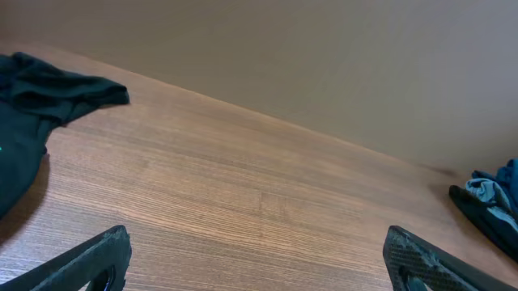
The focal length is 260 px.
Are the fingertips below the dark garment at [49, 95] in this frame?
Yes.
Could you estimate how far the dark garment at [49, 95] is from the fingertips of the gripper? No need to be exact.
Approximately 0.40 metres.
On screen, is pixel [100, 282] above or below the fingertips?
Below.
